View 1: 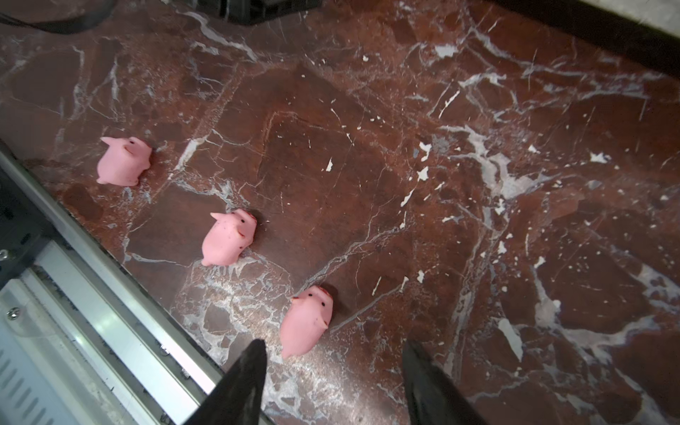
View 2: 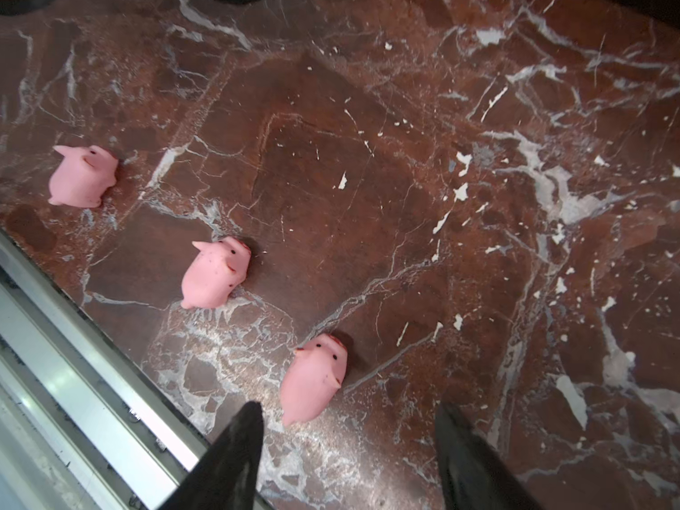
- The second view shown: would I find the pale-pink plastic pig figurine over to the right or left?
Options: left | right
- left
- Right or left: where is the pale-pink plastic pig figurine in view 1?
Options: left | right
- left
